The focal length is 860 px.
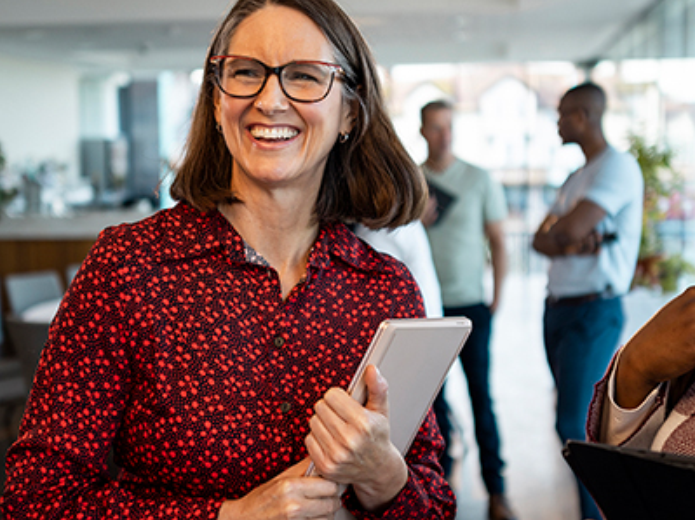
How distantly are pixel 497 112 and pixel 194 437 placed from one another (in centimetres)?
1172

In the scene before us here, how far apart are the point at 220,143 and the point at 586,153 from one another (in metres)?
2.69

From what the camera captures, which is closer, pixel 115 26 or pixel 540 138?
pixel 115 26

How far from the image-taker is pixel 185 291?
4.24 ft

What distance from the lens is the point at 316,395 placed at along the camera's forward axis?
1.31 m

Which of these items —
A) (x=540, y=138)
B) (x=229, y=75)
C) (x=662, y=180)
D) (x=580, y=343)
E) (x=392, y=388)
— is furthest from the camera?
(x=540, y=138)

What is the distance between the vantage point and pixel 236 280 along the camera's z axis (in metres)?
1.33

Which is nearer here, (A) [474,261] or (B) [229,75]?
(B) [229,75]

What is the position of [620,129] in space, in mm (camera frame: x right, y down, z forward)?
(2951, -1416, 9401)

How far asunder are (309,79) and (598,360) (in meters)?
2.47

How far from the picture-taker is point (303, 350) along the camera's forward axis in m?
1.32

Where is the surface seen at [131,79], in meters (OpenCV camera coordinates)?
(-3.64, -3.05, 14.22)

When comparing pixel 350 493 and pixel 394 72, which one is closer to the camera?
pixel 350 493

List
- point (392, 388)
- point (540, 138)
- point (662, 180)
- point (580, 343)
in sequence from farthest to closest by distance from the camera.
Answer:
point (540, 138), point (662, 180), point (580, 343), point (392, 388)

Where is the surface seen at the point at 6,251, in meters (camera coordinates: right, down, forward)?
(-3.52, -0.09, 8.71)

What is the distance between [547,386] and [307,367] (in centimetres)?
575

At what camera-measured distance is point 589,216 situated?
356cm

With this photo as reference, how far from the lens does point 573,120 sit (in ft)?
12.6

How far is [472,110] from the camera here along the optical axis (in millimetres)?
12557

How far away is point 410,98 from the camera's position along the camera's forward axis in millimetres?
13128

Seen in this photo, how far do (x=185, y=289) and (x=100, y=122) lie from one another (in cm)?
1336

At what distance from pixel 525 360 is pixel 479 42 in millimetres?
5038

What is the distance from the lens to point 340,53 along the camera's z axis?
1.44 m
